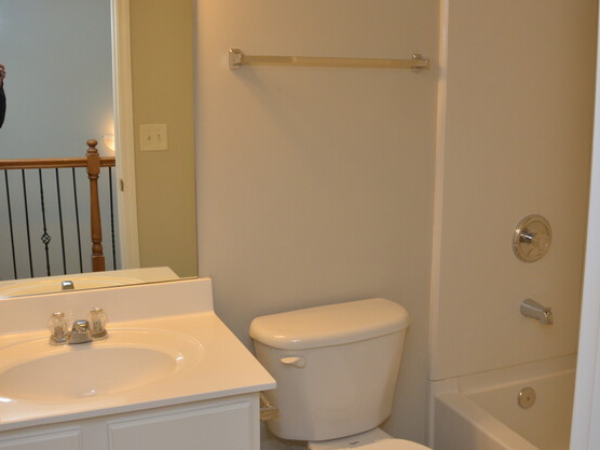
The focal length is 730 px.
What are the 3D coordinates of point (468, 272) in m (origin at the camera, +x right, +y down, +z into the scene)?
(0.60, 0.17, 2.55)

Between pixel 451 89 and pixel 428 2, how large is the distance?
11.5 inches

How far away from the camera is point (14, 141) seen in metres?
1.94

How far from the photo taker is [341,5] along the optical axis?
2.23 meters

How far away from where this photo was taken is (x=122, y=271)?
82.8 inches

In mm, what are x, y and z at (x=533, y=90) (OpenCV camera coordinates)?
(828, -478, 2526)

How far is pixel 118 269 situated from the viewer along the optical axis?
2.10m

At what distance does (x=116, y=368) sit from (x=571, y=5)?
6.40 ft

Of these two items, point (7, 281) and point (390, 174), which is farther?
point (390, 174)

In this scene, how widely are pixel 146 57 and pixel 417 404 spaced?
150 cm

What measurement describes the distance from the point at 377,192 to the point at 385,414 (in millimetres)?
714

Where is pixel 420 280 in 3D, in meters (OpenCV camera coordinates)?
(0.42, 0.19, 2.51)

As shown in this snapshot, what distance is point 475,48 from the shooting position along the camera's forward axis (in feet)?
7.89

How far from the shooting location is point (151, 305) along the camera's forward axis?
2129mm

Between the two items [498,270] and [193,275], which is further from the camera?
[498,270]

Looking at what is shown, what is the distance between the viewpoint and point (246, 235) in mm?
2254

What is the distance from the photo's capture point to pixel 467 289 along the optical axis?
2.56m

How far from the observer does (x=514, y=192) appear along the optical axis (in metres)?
2.57

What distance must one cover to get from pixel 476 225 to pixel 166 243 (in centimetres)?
108

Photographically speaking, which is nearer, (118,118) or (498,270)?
(118,118)

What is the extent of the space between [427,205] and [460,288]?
12.9 inches
